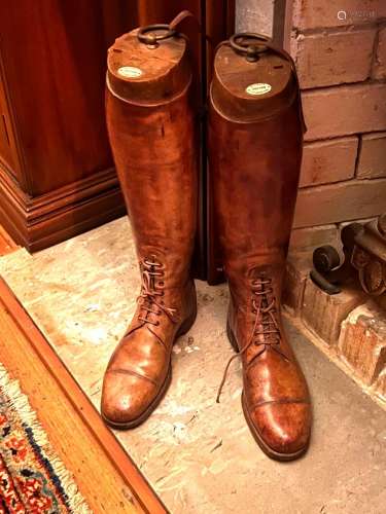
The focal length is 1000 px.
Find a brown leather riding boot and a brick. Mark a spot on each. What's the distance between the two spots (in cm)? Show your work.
Brown leather riding boot: pixel (258, 231), depth ≈ 137.6 cm
Brick: pixel (335, 58), depth ≈ 137.6 cm
Gap across the image ≈ 26.3 cm
Depth gap = 137.6 − 137.6 = 0.0 cm
Distance = √(gap across the image² + depth gap²) = √(26.3² + 0.0²) = 26.3 cm
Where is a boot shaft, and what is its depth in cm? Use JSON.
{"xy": [155, 147], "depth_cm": 134.2}
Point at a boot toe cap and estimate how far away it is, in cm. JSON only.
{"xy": [283, 427], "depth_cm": 134.8}
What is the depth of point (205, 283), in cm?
165.8
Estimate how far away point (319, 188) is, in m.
1.51
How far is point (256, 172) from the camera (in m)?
1.32
